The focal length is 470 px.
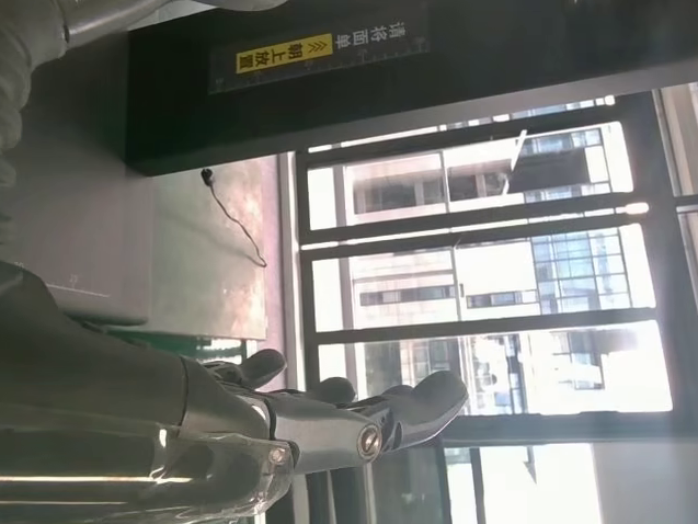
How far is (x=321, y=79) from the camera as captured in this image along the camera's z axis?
1.366 feet

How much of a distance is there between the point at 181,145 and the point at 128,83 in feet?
0.308

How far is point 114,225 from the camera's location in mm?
416

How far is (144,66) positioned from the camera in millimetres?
456

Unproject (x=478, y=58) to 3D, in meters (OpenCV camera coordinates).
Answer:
(0.106, -0.167, 0.391)

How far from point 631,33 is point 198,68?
0.366m

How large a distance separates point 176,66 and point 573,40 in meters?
0.350

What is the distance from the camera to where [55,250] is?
0.347 metres

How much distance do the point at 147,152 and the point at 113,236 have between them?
0.085 meters

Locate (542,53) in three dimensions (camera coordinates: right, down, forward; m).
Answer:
(0.155, -0.167, 0.381)

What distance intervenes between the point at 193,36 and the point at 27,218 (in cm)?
23.9

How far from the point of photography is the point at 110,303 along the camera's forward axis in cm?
40.2

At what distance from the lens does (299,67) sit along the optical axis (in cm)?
42.3

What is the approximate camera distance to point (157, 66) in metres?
0.453

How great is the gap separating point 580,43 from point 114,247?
42.1cm

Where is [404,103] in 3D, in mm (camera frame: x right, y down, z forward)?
(47, -133, 399)

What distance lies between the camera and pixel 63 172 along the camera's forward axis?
0.363 meters

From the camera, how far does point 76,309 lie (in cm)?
36.5
